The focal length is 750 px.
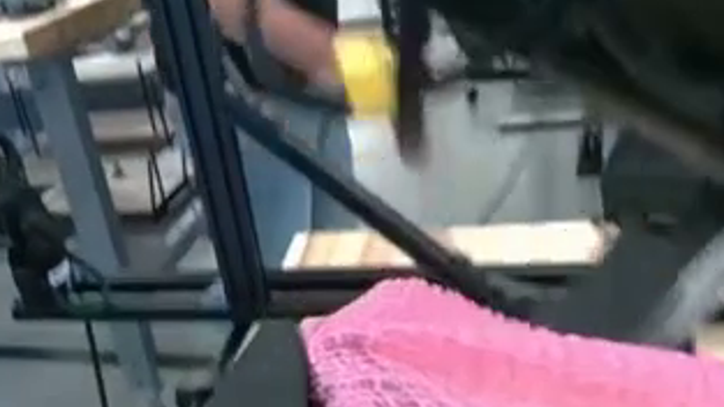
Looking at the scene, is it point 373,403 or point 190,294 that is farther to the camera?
point 190,294

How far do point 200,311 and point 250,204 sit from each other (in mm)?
117

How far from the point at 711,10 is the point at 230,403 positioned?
0.141 meters

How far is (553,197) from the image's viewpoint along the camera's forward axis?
2.636 m

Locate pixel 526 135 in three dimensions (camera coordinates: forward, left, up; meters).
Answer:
(3.157, -0.633, 0.268)

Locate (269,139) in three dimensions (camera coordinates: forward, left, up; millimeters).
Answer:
(640, 81, 54)

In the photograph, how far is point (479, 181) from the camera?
2.822 m

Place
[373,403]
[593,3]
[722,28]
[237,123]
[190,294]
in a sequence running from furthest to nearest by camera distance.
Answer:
[190,294]
[237,123]
[593,3]
[722,28]
[373,403]

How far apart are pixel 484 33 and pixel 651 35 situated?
0.046m

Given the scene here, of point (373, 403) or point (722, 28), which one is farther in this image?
point (722, 28)

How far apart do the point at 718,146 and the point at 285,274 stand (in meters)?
0.598

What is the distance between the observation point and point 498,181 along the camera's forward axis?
2800 millimetres

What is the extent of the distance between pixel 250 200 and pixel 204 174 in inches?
3.23

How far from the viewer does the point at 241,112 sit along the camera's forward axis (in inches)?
25.08

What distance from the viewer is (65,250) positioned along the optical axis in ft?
2.513

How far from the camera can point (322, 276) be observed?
75.0 cm

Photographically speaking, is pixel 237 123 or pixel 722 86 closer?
pixel 722 86

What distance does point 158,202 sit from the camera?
1852mm

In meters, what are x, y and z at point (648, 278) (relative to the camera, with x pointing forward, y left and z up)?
(0.186, -0.065, -0.018)

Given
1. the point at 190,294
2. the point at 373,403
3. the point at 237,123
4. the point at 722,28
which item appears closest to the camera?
the point at 373,403

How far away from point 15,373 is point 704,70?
2.240 m

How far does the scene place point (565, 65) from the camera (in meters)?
0.211

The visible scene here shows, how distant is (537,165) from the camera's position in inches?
113.34
